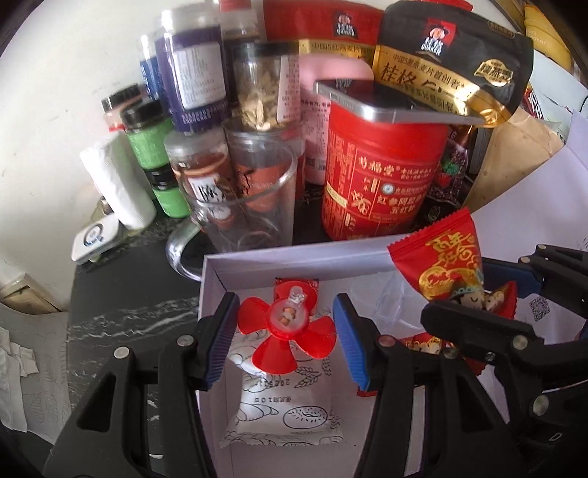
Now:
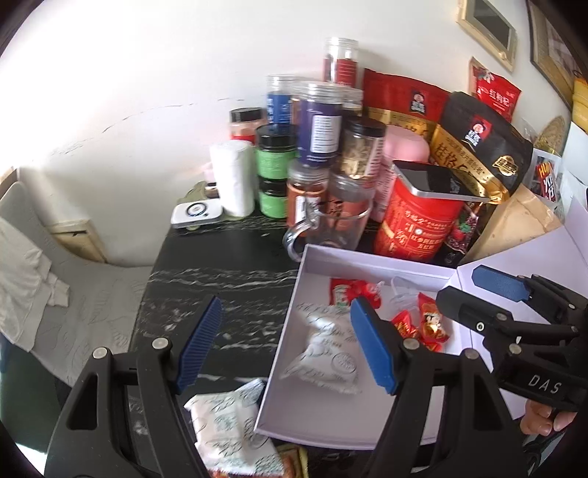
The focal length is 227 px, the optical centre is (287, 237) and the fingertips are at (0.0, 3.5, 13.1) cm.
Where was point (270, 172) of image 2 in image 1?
[150, 159]
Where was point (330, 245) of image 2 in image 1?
[254, 241]
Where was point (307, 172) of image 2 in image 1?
[189, 141]
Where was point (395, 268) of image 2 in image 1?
[360, 253]
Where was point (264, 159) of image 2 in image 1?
[137, 144]
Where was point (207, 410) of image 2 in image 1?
out of view
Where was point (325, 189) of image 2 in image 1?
[224, 159]
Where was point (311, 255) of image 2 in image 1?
[218, 269]
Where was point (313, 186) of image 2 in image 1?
[200, 160]
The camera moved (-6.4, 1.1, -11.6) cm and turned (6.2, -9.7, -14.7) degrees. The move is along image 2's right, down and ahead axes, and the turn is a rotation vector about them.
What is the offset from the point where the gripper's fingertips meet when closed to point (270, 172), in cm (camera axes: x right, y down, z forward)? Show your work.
Same point in image 1: (150, 159)
Lens distortion: too large to triangulate
Depth ≈ 35.7 cm
Right of the camera ≈ -2.8 cm
Down from the camera ≈ -10.5 cm
Offset = (right, down, depth) − fingertips = (-2.8, -10.5, 35.7) − (0.0, 3.5, 13.1) = (-2.8, -14.0, 22.6) cm
Between the fingers? no
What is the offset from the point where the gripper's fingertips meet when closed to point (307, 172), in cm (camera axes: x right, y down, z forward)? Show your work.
Same point in image 1: (189, 141)
Lens distortion: too large to triangulate
Depth ≈ 31.3 cm
Right of the camera ≈ 2.8 cm
Down from the camera ≈ -9.3 cm
Offset = (right, down, depth) − fingertips = (2.8, -9.3, 31.3) − (0.0, 3.5, 13.1) = (2.8, -12.8, 18.2) cm
Between the fingers? no
